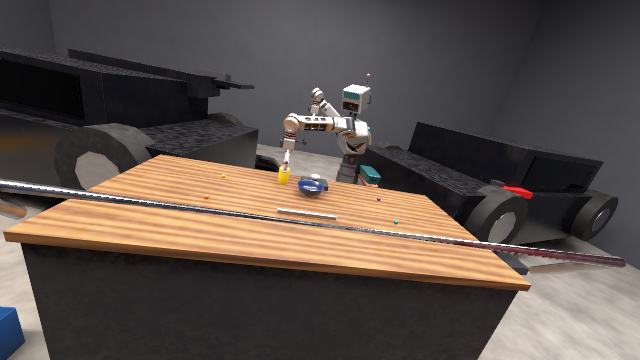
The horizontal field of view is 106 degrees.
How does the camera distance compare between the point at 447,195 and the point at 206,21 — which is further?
the point at 206,21

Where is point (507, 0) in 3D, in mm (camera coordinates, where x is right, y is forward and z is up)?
(3942, 5115, 3774)

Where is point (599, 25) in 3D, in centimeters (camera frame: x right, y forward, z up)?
(481.3, 418.9, 266.0)

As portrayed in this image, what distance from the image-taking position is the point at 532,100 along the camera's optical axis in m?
5.17

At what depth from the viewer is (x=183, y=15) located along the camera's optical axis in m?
4.71

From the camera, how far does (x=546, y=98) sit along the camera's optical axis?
16.024 feet

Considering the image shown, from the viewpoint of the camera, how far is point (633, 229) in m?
3.42

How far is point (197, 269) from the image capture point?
803 millimetres

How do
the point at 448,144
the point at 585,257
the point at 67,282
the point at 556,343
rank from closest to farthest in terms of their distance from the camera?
the point at 585,257 < the point at 67,282 < the point at 556,343 < the point at 448,144

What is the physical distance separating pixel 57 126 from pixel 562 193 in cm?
468.0

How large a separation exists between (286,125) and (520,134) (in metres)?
6.12

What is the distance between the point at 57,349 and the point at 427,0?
6.72 m

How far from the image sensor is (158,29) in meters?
4.75

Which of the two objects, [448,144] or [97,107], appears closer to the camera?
[97,107]

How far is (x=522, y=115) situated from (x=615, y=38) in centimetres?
168.3

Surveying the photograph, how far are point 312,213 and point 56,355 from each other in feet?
3.48

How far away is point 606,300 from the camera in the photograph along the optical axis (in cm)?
247.6

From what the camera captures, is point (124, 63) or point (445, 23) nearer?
point (124, 63)

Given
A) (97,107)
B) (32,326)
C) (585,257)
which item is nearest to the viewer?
(585,257)

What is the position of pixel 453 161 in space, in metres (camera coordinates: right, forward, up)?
(1.540, 2.806, 0.213)

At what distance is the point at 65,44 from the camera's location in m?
4.70

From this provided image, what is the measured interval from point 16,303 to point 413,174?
2.86 m

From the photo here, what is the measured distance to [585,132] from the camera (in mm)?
4154
